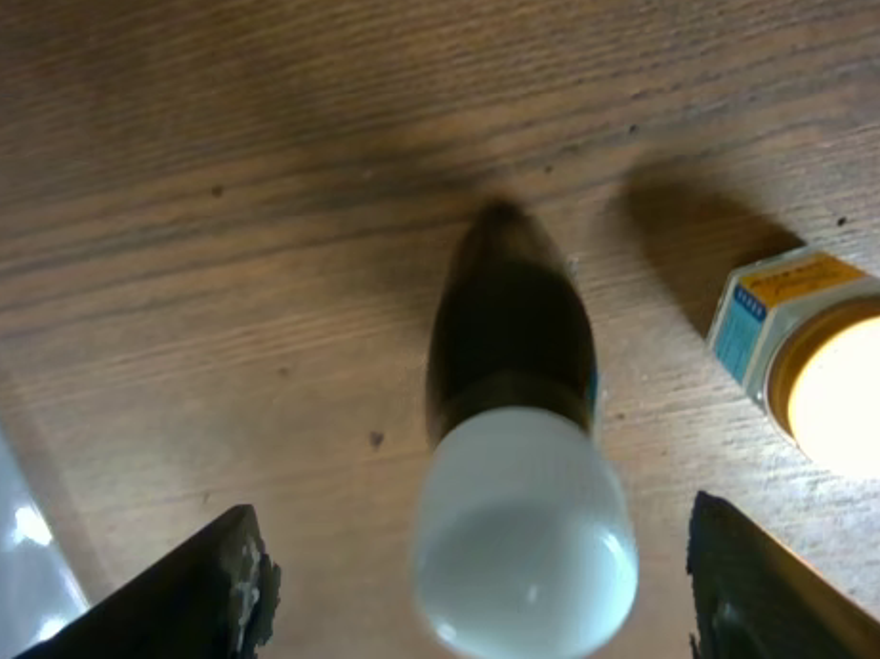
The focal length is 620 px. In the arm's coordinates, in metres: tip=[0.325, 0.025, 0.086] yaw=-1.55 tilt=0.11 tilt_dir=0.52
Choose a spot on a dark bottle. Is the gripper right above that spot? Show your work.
Dark bottle: pixel (525, 556)
Where the gripper would land: (449, 540)
Offset right in the picture: about 0.011 m
Offset up in the picture: about 0.010 m (measured parallel to the ground, though from here the point appears below the landing spot)
Picture right, in the arm's axes = (cos(yaw), sin(yaw)) = (cos(-1.55), sin(-1.55)) = (0.021, -1.000)
Picture up, in the arm's axes = (-sin(yaw), cos(yaw)) = (1.000, 0.021)
Move = offset right * picture right + offset up * picture up = 0.011 * (0.021, -1.000) + 0.010 * (1.000, 0.021) = (0.010, -0.011) m
Target = tip + move = (0.325, 0.025) + (0.010, -0.011) = (0.335, 0.014) m
Distance to move = sqrt(0.010^2 + (-0.011)^2) = 0.015 m
Lined up (within 0.02 m)? 0.015 < 0.02, so yes
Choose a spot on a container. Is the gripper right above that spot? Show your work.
Container: pixel (858, 371)
Where the gripper would land: (449, 540)
Offset right in the picture: about 0.083 m
Offset up in the picture: about 0.010 m
Picture right, in the arm's axes = (cos(yaw), sin(yaw)) = (cos(-1.55), sin(-1.55)) = (0.021, -1.000)
Picture up, in the arm's axes = (-sin(yaw), cos(yaw)) = (1.000, 0.021)
Move = offset right * picture right + offset up * picture up = 0.083 * (0.021, -1.000) + 0.010 * (1.000, 0.021) = (0.012, -0.083) m
Target = tip + move = (0.325, 0.025) + (0.012, -0.083) = (0.337, -0.058) m
Distance to move = sqrt(0.012^2 + (-0.083)^2) = 0.084 m
Lined up (within 0.02 m)? 0.084 >= 0.02, so no
